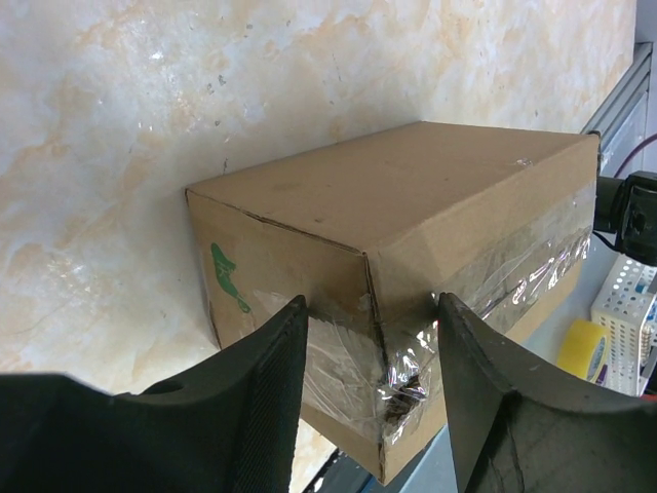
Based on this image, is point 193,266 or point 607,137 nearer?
point 193,266

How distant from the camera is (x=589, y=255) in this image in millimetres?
636

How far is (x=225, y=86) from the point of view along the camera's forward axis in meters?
0.21

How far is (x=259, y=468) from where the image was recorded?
0.267ft

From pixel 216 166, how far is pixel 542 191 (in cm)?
15.2

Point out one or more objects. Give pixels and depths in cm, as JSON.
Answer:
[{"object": "white basket", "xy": [636, 309], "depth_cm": 65.9}, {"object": "yellow tape roll", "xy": [590, 348], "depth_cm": 62.5}]

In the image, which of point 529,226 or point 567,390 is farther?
point 529,226

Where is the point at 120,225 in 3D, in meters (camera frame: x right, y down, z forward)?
(-0.087, -0.009, 0.196)

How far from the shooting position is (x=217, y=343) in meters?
0.24

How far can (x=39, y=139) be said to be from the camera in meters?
0.17

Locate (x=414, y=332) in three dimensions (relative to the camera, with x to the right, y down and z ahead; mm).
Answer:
(29, 28, 145)

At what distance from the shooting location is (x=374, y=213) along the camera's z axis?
0.496 ft

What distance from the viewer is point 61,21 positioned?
0.17 m

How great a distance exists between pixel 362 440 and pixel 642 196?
406 millimetres

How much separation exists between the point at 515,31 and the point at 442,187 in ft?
0.90

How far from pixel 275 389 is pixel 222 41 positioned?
166mm

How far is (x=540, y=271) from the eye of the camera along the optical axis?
208 millimetres

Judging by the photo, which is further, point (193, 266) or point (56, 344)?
point (193, 266)
